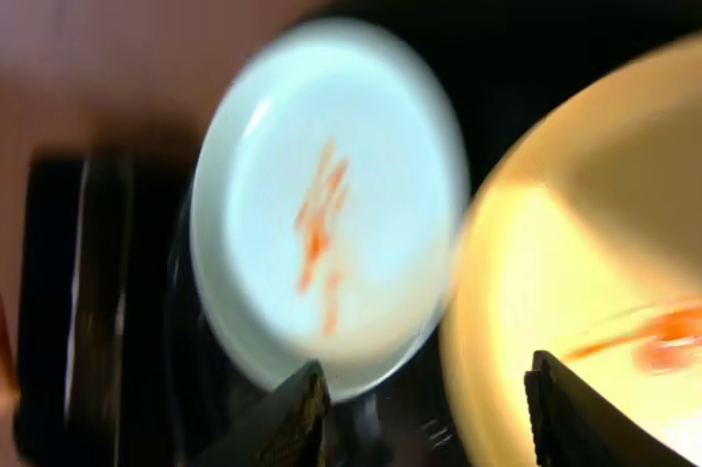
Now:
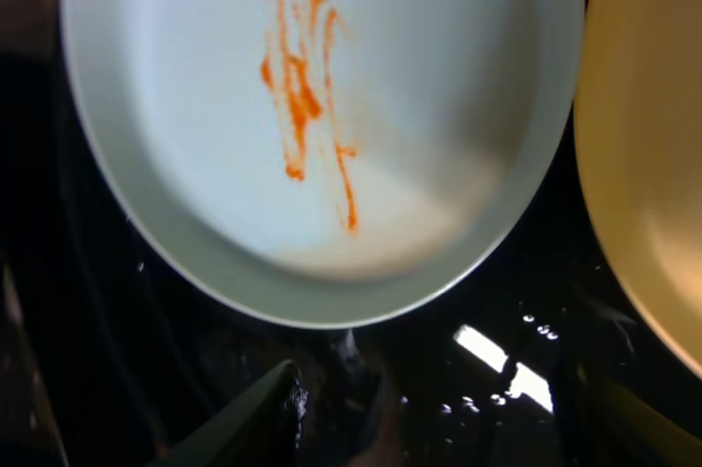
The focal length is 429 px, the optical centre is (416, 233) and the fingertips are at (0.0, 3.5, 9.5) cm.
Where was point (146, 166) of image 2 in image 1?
[220, 256]
